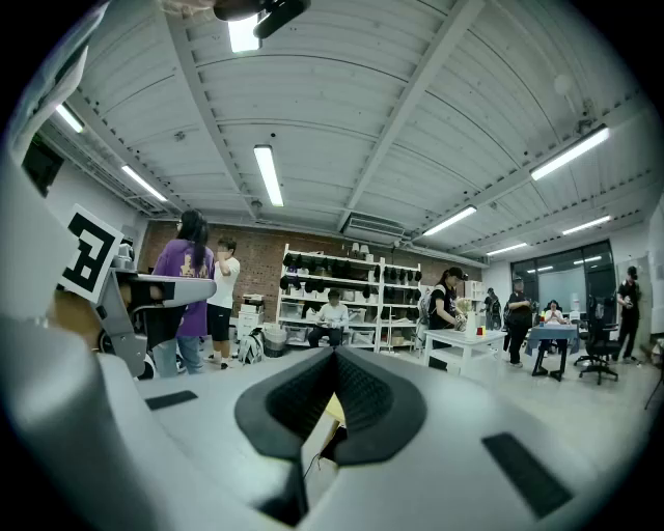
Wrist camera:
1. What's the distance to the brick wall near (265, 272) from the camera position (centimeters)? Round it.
341 centimeters.
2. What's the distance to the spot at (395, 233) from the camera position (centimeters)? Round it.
337 centimeters.
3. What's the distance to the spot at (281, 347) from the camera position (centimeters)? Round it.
237 centimeters.
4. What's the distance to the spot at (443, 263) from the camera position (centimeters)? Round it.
437 centimeters.
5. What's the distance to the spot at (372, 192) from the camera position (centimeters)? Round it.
255 centimeters.
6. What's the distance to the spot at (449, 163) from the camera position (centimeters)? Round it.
160 centimeters.
